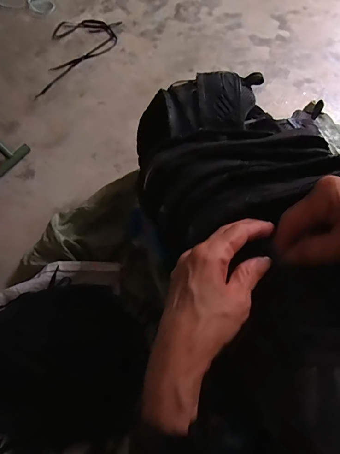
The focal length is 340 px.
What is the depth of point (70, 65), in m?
1.046
